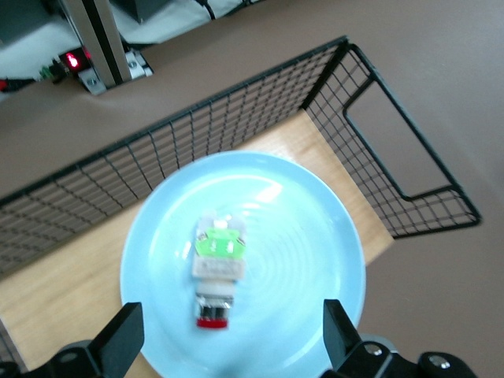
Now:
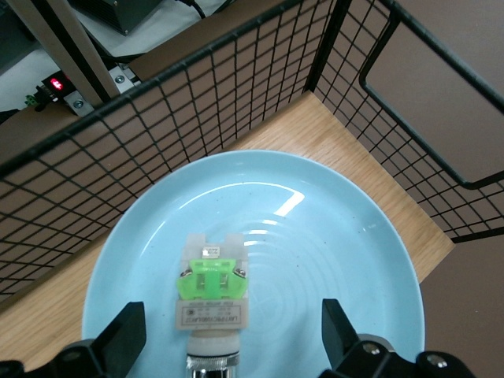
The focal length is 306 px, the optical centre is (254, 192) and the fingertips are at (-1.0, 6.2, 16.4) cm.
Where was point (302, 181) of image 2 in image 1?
[290, 180]
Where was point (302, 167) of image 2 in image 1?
[292, 170]
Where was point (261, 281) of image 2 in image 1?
[252, 250]
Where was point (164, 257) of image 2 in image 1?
[182, 225]
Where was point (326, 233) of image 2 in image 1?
[303, 221]
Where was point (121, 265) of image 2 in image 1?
[149, 228]
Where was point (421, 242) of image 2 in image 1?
[371, 236]
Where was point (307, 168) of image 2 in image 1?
[296, 171]
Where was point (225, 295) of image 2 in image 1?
[229, 255]
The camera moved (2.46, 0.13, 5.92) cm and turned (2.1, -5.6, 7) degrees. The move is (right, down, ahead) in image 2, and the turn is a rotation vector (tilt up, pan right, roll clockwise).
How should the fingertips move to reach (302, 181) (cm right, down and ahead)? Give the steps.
Same point in image 1: (290, 180)
Lens distortion: small
Without the rotation = (290, 180) rotated by (-2.1, 5.6, -7) degrees = (320, 185)
Parallax in x = 320 - 302 = 18 px
Pixels from centre = 320 - 254 = 66 px
Depth = (focal length × move right - pixels from centre × move ahead) / parallax = (306 × 2.46 - 66 × 5.92) / 18 = (752.76 - 390.72) / 18 = 362.04 / 18 = 20.1 cm
Right of the camera = (x - centre x) × depth / focal length = (302 - 254) × 20.1 / 306 = 3.2 cm
Down from the camera = (y - centre y) × depth / focal length = (181 - 192) × 20.1 / 306 = -0.7 cm
From the fingertips = (right, down, depth) - fingertips = (3.2, -0.7, 20.1) - (-1.0, 6.2, 16.4) = (4.2, -6.9, 3.7) cm
Would closing now pinch that exact spot? no
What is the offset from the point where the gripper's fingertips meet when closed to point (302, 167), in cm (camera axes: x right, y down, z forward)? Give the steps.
Same point in image 1: (292, 170)
Lens distortion: small
Without the rotation = (292, 170) rotated by (-2.1, 5.6, -7) degrees = (320, 175)
Parallax in x = 320 - 302 = 18 px
Pixels from centre = 320 - 254 = 66 px
Depth = (focal length × move right - pixels from centre × move ahead) / parallax = (306 × 2.46 - 66 × 5.92) / 18 = (752.76 - 390.72) / 18 = 362.04 / 18 = 20.1 cm
Right of the camera = (x - centre x) × depth / focal length = (302 - 254) × 20.1 / 306 = 3.2 cm
Down from the camera = (y - centre y) × depth / focal length = (167 - 192) × 20.1 / 306 = -1.6 cm
From the fingertips = (right, down, depth) - fingertips = (3.2, -1.6, 20.1) - (-1.0, 6.2, 16.4) = (4.2, -7.8, 3.7) cm
Would closing now pinch that exact spot? no
